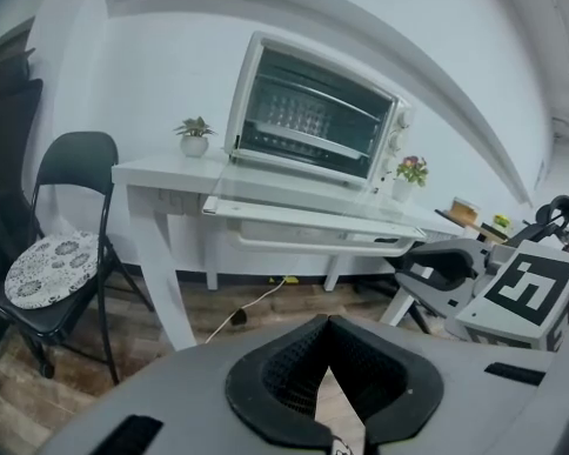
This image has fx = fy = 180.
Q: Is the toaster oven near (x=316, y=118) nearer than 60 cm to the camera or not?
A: yes
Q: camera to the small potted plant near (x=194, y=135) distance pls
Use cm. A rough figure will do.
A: roughly 34 cm
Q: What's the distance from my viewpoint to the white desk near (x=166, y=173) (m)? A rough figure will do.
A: roughly 0.22 m
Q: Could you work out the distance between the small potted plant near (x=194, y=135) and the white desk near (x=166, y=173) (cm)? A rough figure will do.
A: roughly 17 cm
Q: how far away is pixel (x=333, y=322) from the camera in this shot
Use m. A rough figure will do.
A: roughly 0.09 m
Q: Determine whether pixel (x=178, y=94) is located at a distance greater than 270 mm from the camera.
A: yes
